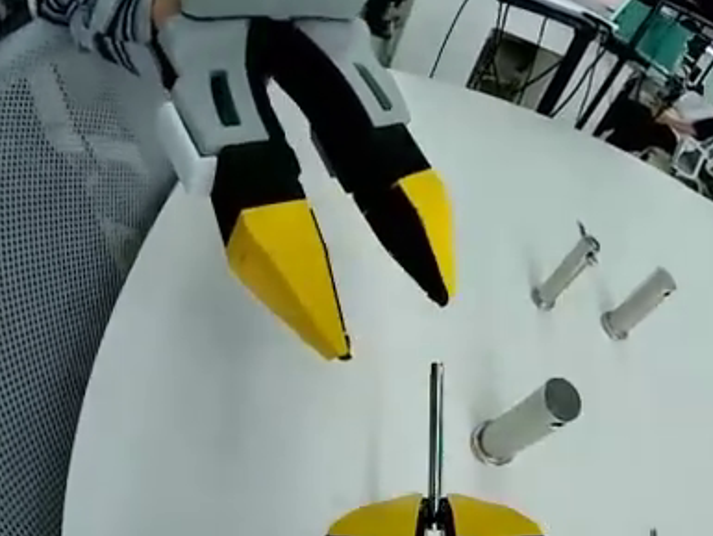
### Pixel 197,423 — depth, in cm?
16.3 cm.

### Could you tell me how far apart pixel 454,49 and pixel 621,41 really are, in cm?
80.7 cm.

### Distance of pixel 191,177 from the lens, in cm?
10.6 cm.

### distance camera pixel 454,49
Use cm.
169.7 cm.

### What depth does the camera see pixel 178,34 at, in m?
0.106 m.

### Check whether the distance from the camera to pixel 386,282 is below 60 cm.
Yes.

